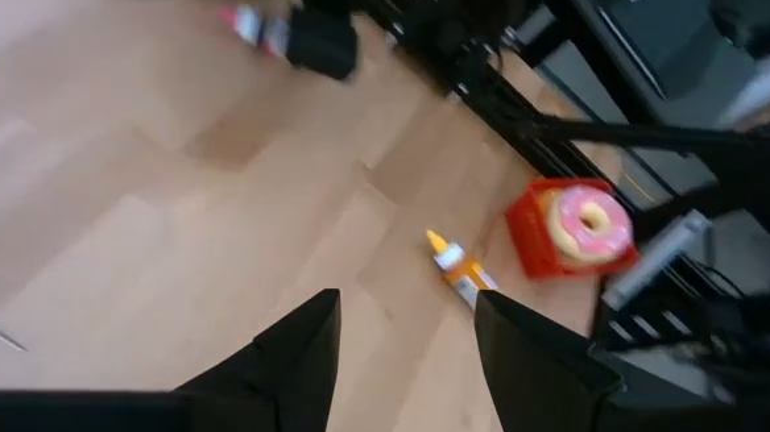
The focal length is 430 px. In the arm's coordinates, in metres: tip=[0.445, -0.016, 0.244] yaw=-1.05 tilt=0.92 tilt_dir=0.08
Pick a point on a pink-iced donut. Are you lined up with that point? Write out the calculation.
Pink-iced donut: pixel (588, 221)
Where the gripper would land if lowered straight down: (213, 392)
Gap right in the picture ≈ 0.336 m
Gap up in the picture ≈ 0.177 m
Picture right, in the arm's axes = (cos(yaw), sin(yaw)) = (cos(-1.05), sin(-1.05)) = (0.498, -0.867)
Picture up, in the arm's axes = (-sin(yaw), cos(yaw)) = (0.867, 0.498)
Move = gap right × picture right + gap up × picture up = 0.336 × (0.498, -0.867) + 0.177 × (0.867, 0.498) = (0.321, -0.203) m
New position = tip + move = (0.445, -0.016) + (0.321, -0.203) = (0.766, -0.219) m
Length of the move = √(0.321² + (-0.203)²) = 0.380 m
Lined up (within 0.02 m)? 0.380 ≥ 0.02, so no
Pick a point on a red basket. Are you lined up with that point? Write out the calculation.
Red basket: pixel (543, 265)
Where the gripper would land if lowered straight down: (213, 392)
Gap right in the picture ≈ 0.320 m
Gap up in the picture ≈ 0.144 m
Picture right, in the arm's axes = (cos(yaw), sin(yaw)) = (cos(-1.05), sin(-1.05)) = (0.498, -0.867)
Picture up, in the arm's axes = (-sin(yaw), cos(yaw)) = (0.867, 0.498)
Move = gap right × picture right + gap up × picture up = 0.320 × (0.498, -0.867) + 0.144 × (0.867, 0.498) = (0.284, -0.206) m
New position = tip + move = (0.445, -0.016) + (0.284, -0.206) = (0.729, -0.222) m
Length of the move = √(0.284² + (-0.206)²) = 0.351 m
Lined up (within 0.02 m)? 0.351 ≥ 0.02, so no
